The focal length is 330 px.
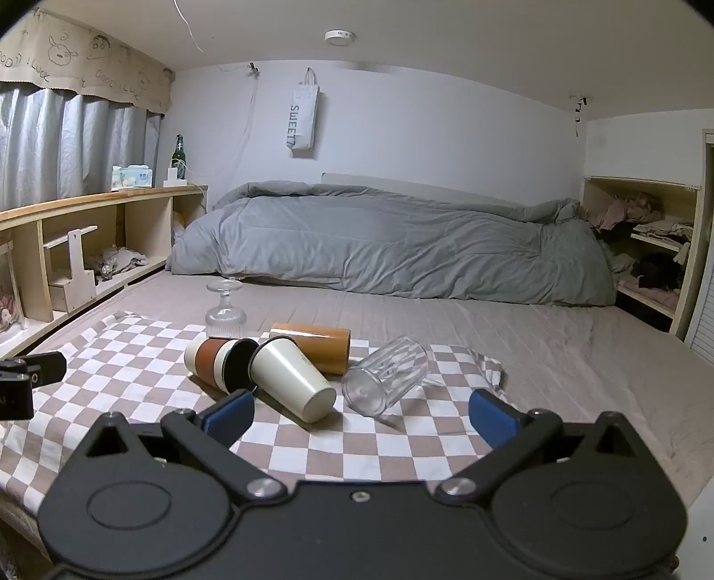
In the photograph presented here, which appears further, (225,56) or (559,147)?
(559,147)

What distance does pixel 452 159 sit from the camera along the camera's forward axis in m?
1.43

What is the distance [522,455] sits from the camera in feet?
0.21

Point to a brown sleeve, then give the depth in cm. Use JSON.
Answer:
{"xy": [206, 360], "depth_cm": 40.6}

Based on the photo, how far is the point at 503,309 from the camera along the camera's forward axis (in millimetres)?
1129

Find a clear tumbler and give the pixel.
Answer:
[386, 375]

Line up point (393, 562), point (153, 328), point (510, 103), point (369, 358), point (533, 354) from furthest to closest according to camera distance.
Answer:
point (510, 103), point (533, 354), point (153, 328), point (369, 358), point (393, 562)

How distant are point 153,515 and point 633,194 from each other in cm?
202.7

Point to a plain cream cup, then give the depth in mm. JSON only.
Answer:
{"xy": [292, 379], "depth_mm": 392}

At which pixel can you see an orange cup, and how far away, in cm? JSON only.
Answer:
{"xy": [317, 341], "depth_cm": 48.6}

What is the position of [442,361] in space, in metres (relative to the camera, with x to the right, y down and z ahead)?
(0.135, 0.092, 0.577)

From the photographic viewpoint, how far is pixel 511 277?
47.54 inches

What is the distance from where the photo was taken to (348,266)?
1160 millimetres

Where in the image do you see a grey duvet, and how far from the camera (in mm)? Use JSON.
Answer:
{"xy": [379, 250], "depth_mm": 1186}

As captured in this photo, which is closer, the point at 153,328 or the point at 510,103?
the point at 153,328

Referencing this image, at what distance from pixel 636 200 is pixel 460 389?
1.62 meters

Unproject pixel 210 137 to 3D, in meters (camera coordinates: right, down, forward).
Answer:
(-0.749, -0.835, 1.325)

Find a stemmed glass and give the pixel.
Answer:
(226,310)

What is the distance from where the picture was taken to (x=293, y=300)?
103.9 cm

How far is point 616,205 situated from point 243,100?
191.8 centimetres

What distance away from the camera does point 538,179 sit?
1458 mm

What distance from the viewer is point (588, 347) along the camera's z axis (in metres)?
0.85

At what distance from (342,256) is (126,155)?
1087mm
